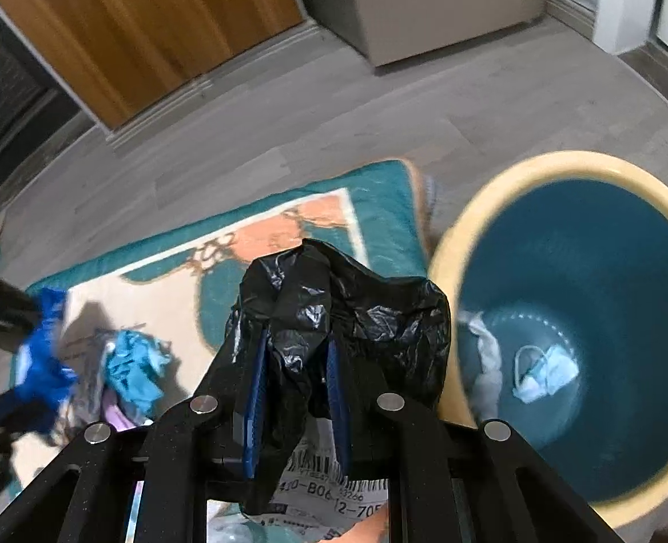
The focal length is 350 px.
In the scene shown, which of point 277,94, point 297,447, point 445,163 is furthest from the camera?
point 277,94

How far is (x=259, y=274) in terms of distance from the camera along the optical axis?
5.33 inches

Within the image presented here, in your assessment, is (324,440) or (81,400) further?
(81,400)

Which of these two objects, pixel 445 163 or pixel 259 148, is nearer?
pixel 445 163

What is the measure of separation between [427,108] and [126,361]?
25.43 inches

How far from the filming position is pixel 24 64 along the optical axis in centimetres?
75.6

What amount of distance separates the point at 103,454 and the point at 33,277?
1058 mm

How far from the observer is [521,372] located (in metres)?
0.37

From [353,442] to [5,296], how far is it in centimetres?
41.7

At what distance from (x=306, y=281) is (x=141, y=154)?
888mm

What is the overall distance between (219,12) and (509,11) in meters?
0.70

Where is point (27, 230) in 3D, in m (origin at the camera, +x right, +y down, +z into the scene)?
(-1.039, -0.124, 0.855)

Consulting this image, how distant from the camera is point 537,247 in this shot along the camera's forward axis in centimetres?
28.5

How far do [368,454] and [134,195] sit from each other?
2.790ft

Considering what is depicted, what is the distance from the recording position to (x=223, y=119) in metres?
0.76

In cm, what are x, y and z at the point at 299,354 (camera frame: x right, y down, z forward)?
(-1.1, 2.7, 11.0)

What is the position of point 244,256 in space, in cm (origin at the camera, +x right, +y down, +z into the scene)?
(-7.4, -1.2, 28.5)

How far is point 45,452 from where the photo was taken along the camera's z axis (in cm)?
24.8

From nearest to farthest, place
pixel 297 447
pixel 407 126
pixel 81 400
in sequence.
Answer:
pixel 297 447, pixel 81 400, pixel 407 126

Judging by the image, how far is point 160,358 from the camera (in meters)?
0.25

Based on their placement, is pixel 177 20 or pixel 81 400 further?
pixel 177 20

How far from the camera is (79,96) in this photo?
2.024 feet

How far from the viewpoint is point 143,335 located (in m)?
0.28
